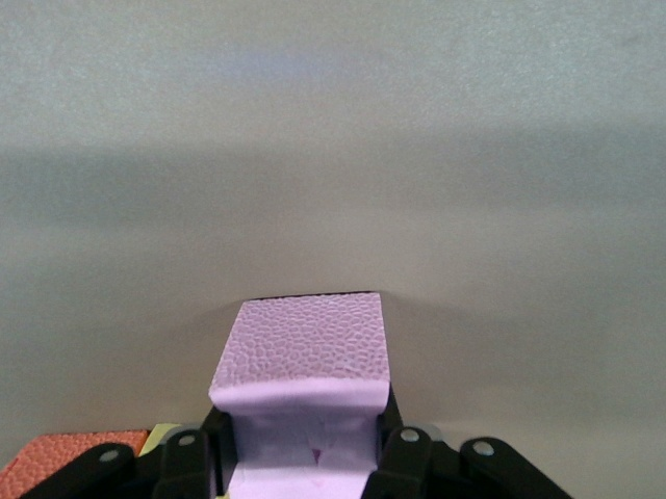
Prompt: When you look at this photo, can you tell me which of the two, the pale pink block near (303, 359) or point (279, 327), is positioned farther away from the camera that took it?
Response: point (279, 327)

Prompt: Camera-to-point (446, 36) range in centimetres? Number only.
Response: 14.8

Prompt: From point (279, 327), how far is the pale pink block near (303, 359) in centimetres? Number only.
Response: 2.4

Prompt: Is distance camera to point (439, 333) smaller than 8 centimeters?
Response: no

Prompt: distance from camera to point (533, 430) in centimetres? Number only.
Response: 20.7

